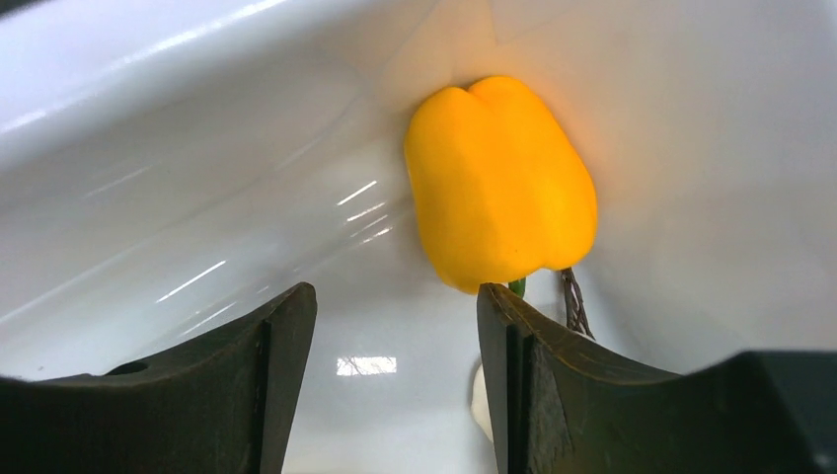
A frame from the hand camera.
> Robot, how far are your fingertips from the yellow bell pepper? A rough figure will do.
0.06 meters.
